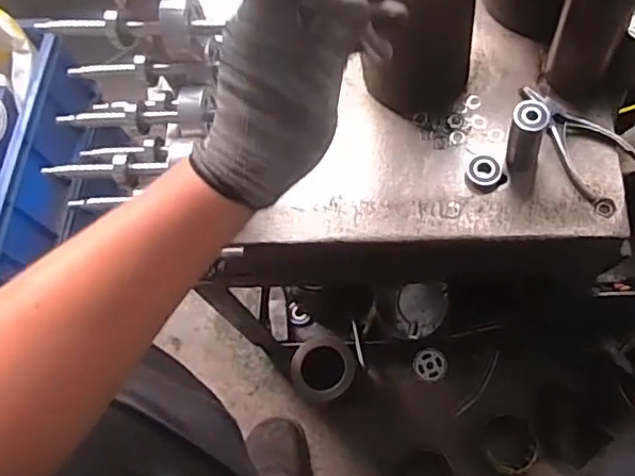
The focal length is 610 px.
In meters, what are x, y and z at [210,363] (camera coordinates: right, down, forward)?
(-0.166, 0.201, 1.009)

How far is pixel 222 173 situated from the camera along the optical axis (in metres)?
0.361

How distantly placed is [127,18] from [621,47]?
45.2 cm

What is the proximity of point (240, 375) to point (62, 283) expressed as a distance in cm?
66.1

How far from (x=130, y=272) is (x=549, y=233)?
1.212ft

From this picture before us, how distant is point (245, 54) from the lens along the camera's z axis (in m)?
0.328

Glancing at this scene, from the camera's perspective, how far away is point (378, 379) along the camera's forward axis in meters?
0.939

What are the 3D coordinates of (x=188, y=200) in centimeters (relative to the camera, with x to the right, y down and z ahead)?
(-7.3, -2.2, 36.5)

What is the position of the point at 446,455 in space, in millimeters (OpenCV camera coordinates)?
(192, 319, 876)

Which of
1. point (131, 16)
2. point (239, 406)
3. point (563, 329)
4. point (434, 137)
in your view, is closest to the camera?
point (131, 16)

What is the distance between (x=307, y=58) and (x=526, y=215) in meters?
0.312

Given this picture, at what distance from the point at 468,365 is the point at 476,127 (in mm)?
455

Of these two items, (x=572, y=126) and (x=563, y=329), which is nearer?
(x=572, y=126)

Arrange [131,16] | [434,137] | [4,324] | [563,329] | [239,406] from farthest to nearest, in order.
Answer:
[239,406], [563,329], [434,137], [131,16], [4,324]

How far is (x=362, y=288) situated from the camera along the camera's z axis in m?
0.951

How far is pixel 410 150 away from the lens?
60.4 centimetres

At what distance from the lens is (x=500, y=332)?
911 millimetres

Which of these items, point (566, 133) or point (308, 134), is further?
point (566, 133)

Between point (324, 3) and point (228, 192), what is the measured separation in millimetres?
119

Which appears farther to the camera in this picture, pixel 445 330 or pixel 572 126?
pixel 445 330

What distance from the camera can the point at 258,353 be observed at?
0.993 metres

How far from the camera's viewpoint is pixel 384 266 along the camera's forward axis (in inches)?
37.44

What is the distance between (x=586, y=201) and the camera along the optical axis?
55.3 cm
